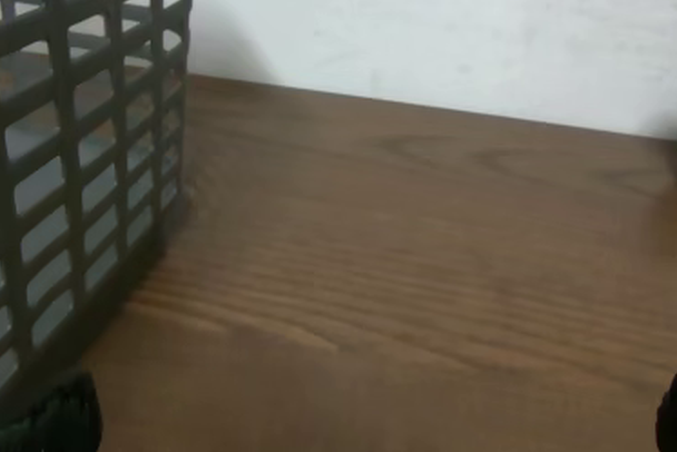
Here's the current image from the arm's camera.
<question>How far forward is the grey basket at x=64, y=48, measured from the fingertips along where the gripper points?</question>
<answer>about 142 millimeters</answer>
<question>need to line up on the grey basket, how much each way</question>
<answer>113 millimeters to the left and 26 millimeters up</answer>
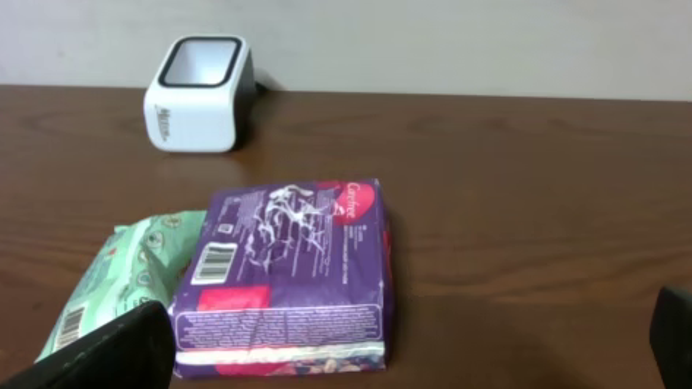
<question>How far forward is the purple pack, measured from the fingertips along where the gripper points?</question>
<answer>about 118 millimeters</answer>
